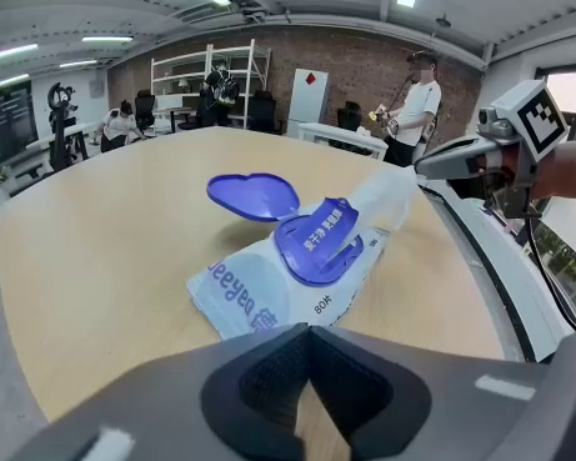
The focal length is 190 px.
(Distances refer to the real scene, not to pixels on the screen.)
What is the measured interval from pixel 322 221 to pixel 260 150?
52.2cm

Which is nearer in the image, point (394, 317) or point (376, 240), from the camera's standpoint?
point (394, 317)

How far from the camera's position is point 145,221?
0.241m

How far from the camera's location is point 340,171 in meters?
0.514

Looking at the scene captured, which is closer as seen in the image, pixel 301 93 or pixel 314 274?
pixel 314 274

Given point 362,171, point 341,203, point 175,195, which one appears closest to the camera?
point 341,203

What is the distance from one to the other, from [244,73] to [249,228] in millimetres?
4125

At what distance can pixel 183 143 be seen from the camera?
61.6 cm

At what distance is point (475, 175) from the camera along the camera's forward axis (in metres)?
0.149

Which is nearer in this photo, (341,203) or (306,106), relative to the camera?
(341,203)

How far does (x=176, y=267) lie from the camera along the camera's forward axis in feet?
0.610

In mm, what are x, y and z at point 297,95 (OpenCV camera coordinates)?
(130, -2314, 2836)

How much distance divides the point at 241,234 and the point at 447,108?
421.2 centimetres

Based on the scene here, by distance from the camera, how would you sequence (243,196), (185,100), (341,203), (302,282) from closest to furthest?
(302,282)
(341,203)
(243,196)
(185,100)

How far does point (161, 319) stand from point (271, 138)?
33.38 inches

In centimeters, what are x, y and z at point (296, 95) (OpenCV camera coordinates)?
(10.9, -231.9, 284.4)

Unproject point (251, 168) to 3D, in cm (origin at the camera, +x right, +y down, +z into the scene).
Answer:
(-9.0, -15.3, 44.9)

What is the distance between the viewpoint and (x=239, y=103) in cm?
354.3

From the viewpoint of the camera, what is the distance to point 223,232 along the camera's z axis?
24.0cm

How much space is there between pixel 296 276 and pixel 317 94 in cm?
347.9

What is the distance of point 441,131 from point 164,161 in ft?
13.629

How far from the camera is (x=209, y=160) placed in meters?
0.470

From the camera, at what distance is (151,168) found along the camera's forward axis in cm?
40.6
